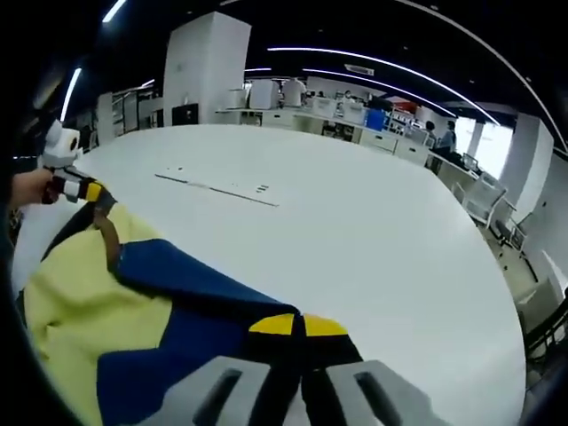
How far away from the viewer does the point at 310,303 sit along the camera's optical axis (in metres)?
0.143

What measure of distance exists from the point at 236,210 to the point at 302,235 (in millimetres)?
92

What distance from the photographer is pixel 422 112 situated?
3.676m

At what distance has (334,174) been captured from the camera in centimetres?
37.4

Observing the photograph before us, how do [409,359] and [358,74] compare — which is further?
[358,74]

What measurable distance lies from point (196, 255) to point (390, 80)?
264.76 inches

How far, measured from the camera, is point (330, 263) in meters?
0.181

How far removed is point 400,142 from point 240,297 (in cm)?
210.4

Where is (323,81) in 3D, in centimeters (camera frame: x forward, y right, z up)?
(476.2, 96.4, 486.1)

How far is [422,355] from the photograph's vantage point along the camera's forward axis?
0.333 feet

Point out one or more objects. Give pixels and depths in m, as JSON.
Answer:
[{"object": "strip", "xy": [235, 194], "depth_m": 0.264}, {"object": "garment", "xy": [177, 302], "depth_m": 0.117}, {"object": "table", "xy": [399, 231], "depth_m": 0.240}]

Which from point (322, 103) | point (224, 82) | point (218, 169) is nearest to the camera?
point (218, 169)

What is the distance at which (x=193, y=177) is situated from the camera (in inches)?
11.80

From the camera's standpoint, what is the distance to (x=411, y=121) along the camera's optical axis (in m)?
3.862

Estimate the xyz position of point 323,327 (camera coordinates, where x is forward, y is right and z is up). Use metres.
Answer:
(0.087, 0.015, -0.052)

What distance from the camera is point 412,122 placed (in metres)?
3.831

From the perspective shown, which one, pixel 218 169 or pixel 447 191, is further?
pixel 447 191

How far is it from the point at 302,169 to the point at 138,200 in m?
0.318
